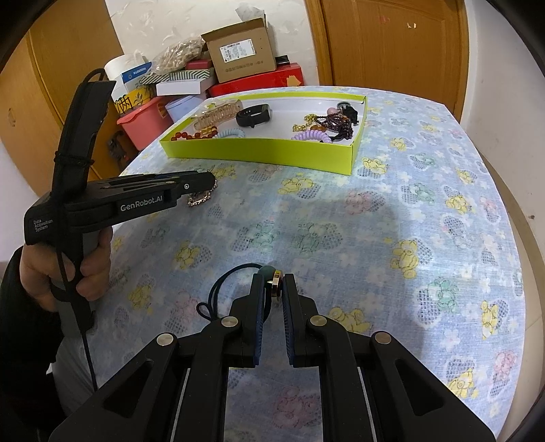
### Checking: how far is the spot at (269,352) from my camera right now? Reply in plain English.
Depth: 110 mm.

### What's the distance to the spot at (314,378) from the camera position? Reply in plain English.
I'd say 95 mm.

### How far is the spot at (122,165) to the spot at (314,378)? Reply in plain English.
Roughly 1045 mm in a straight line.

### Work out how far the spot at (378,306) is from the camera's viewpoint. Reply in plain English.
I'd say 112 mm.

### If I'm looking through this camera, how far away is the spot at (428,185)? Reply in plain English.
Estimated at 158 mm.

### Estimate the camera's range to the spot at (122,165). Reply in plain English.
Maybe 757 mm.

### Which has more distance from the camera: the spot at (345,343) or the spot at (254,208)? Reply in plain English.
I'd go with the spot at (254,208).

